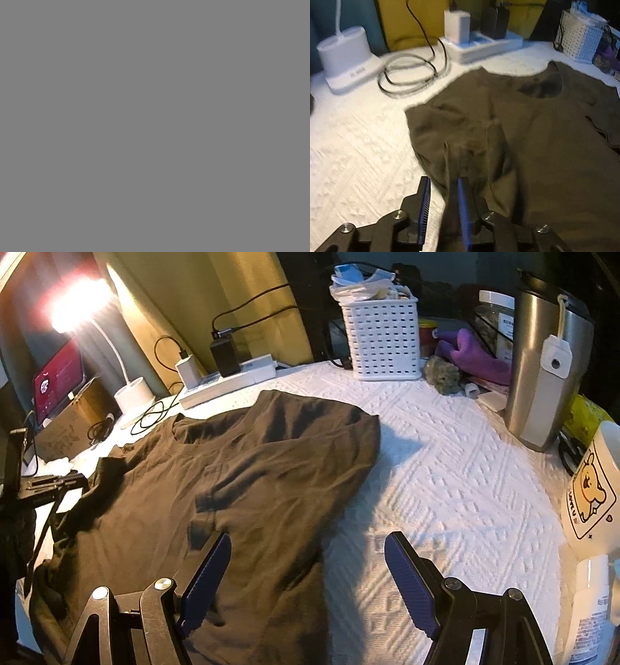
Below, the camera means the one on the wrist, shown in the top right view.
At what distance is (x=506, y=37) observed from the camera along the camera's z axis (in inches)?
13.12

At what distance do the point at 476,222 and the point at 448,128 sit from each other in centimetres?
11.5

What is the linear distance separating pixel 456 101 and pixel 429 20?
18.9 cm

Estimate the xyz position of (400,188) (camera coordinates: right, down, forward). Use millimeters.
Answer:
(-59, 58, 143)

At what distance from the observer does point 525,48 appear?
0.365m

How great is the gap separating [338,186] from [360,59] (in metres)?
0.223

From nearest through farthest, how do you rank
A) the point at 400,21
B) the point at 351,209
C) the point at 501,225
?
the point at 501,225 < the point at 351,209 < the point at 400,21

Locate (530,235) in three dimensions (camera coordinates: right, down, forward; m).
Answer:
(0.033, 0.050, 0.065)

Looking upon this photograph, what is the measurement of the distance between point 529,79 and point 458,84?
4.34 inches

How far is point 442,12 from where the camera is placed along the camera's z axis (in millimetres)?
265

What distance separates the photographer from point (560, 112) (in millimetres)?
223

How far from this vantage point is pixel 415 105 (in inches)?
8.36

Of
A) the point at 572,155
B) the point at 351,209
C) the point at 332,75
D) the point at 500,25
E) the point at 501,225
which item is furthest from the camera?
the point at 500,25

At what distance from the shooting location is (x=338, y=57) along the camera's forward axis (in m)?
0.210

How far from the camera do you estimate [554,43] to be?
1.316 ft

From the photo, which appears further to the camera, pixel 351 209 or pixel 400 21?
pixel 400 21

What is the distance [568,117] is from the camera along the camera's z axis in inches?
8.65

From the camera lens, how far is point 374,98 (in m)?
0.215

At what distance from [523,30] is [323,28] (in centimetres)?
43.6

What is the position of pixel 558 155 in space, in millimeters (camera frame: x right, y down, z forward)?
(110, 32, 179)

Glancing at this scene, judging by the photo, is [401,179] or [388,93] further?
[388,93]

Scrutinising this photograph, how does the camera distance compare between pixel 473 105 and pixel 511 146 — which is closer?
pixel 511 146

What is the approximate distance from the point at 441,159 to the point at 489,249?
0.311 ft
